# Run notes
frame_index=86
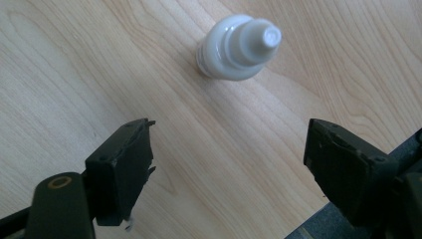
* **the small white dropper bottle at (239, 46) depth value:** 3 inches.
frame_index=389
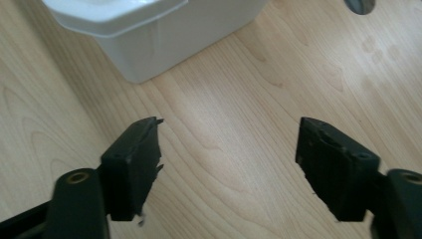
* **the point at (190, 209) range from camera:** 8 inches.
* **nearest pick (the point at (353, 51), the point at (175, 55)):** The point at (175, 55).
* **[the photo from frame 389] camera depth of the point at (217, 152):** 8 inches.
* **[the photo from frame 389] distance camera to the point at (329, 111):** 10 inches.
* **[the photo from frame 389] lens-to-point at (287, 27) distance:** 10 inches.
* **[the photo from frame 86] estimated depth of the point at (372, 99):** 7 inches.
